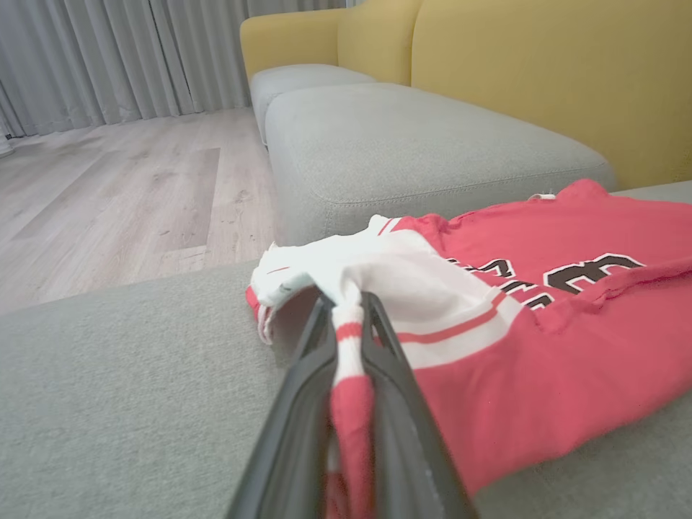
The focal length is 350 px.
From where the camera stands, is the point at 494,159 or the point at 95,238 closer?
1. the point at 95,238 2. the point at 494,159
2
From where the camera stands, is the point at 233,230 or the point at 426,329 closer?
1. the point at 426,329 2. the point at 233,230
1
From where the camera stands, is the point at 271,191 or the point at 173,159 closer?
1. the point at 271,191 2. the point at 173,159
1
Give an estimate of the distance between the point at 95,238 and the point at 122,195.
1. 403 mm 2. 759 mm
1
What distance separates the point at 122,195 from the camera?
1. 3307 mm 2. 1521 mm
2
